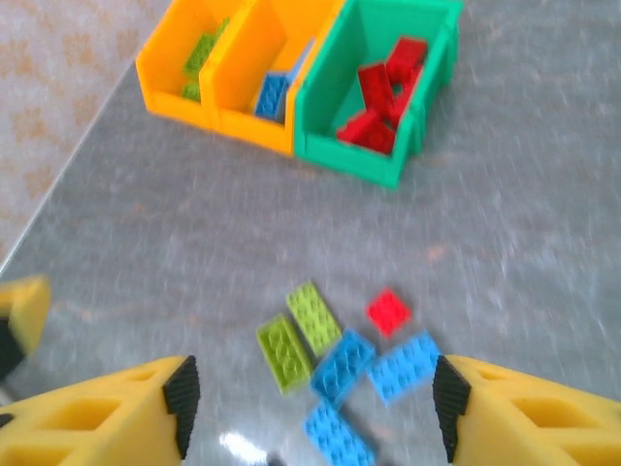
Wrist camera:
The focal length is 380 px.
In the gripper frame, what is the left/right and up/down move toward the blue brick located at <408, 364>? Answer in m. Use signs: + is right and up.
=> (+0.081, -0.174)
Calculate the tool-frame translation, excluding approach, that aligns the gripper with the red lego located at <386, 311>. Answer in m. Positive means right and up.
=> (+0.065, -0.145)
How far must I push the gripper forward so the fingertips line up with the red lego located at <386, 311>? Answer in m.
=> 0.209
